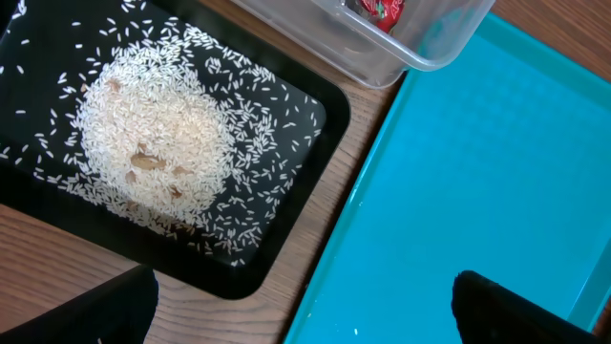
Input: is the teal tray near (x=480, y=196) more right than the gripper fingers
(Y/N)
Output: Y
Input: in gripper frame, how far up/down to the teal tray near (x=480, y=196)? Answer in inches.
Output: 3.2 inches down
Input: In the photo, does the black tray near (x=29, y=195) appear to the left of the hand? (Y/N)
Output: Y
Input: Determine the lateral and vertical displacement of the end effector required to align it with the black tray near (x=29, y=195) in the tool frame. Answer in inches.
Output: 8.4 inches left and 1.8 inches down
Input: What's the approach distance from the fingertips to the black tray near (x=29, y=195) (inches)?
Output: 5.2 inches
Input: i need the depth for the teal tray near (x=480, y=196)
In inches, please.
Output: 11.8 inches
